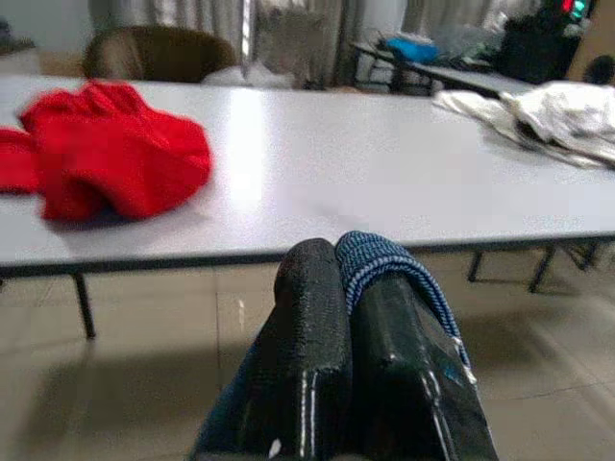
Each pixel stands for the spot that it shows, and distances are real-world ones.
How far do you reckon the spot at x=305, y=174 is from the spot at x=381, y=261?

40.8 centimetres

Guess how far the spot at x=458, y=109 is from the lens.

88.7 centimetres

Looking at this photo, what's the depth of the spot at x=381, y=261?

7.5 centimetres

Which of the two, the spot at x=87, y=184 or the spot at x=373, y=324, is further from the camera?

the spot at x=87, y=184

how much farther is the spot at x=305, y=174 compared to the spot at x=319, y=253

39.4 centimetres

